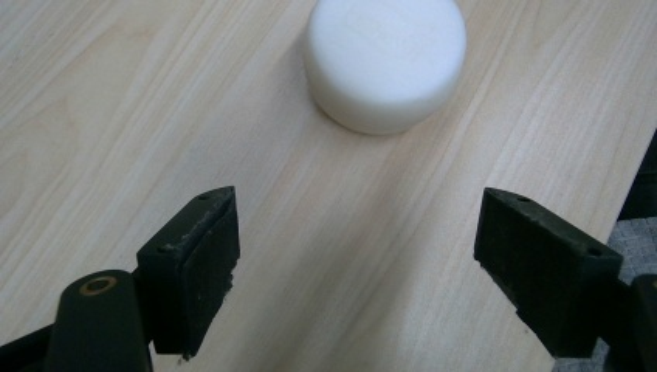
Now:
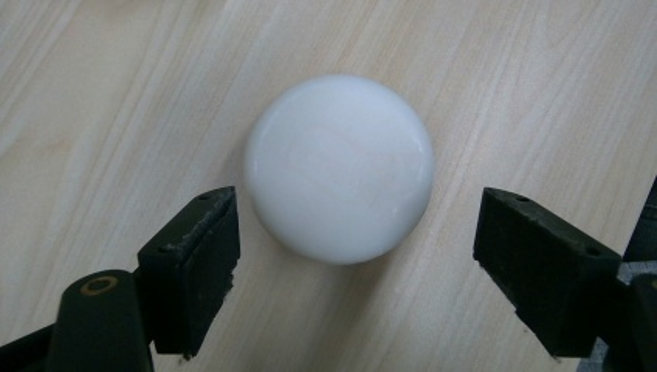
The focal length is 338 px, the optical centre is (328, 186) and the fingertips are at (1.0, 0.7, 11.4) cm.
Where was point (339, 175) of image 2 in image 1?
[388, 35]
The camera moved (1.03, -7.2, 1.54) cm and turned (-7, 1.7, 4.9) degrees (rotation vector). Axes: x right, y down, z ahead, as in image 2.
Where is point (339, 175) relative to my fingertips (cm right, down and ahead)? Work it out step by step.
Same point in image 1: (388, 35)
Lens distortion: small
Without the rotation = (388, 35) rotated by (7, -1.7, -4.9) degrees = (366, -21)
Disparity in y = -21 − 175 = -196 px
Pixels from centre = -21 − 186 = -207 px
Depth = (focal length × move down − pixels from centre × move ahead) / disparity = (338 × (-7.2) − (-207) × 1.54) / (-196) = (-2433.6 − (-318.78)) / (-196) = -2114.82 / (-196) = 10.8 cm
Right of the camera = (x − centre x) × depth / focal length = (339 − 328) × 10.8 / 338 = 0.4 cm
Down from the camera = (y − centre y) × depth / focal length = (175 − 186) × 10.8 / 338 = -0.4 cm
From the fingertips = (right, down, depth) − fingertips = (0.4, -0.4, 10.8) − (1.0, 0.7, 11.4) = (-0.6, -1.1, -0.6) cm
Is that point where the fingertips would close? maybe
